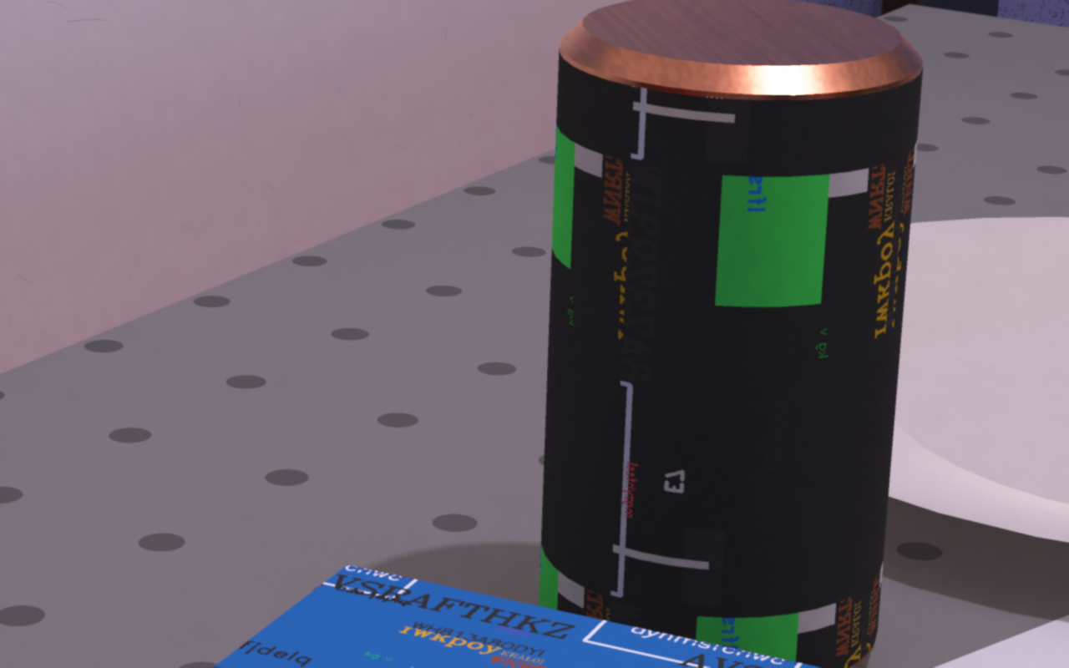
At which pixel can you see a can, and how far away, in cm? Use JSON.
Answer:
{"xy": [727, 321], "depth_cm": 47.9}

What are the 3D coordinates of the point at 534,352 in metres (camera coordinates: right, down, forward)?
(0.000, 0.005, 0.693)

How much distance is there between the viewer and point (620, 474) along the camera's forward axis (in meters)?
0.496

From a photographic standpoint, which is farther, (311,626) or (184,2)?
(184,2)

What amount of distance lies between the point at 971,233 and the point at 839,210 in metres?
0.281

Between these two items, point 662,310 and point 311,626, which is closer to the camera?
point 311,626

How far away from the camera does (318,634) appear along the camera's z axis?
442mm

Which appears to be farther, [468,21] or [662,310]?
[468,21]

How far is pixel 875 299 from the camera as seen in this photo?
490 mm

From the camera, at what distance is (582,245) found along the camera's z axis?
491 millimetres

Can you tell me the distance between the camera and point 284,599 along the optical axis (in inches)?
21.52

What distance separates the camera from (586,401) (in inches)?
19.59

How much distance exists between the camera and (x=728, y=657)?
0.439 meters

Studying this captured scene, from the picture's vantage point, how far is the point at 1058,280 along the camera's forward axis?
2.401 ft

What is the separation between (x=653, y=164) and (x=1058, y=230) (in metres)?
0.307

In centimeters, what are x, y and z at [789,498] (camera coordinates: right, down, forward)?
(4.6, 3.0, 49.2)

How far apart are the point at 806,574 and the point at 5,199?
36.2 centimetres
